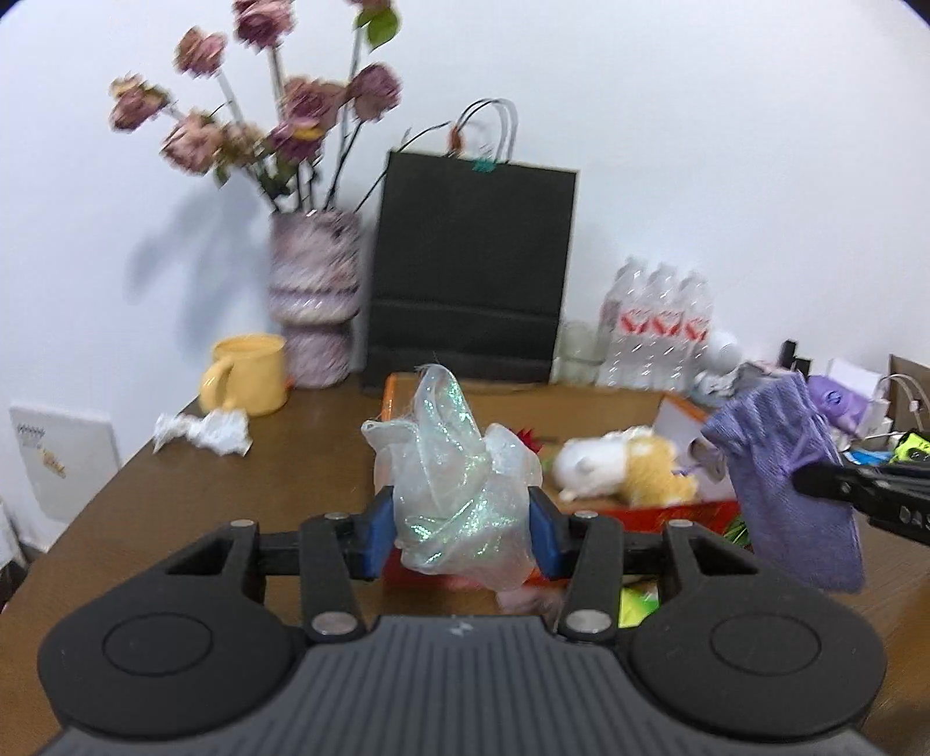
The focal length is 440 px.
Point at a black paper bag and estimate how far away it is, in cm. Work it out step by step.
Location: (471, 280)
Endpoints: (371, 267), (563, 290)
Apparent span = sqrt((563 - 371)^2 + (290 - 267)^2) = 193 px
Actual span: about 25.1 cm
Distance from the camera = focal length * actual span / apparent span = 440 * 25.1 / 193 = 57.2 cm
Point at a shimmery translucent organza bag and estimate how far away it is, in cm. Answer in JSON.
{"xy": [460, 500], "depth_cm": 13.7}
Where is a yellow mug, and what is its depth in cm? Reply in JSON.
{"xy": [247, 384], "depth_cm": 46.5}
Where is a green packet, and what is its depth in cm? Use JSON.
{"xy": [637, 605], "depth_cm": 23.8}
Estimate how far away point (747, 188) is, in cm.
62.1
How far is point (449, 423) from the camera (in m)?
0.151
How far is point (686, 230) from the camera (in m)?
0.649
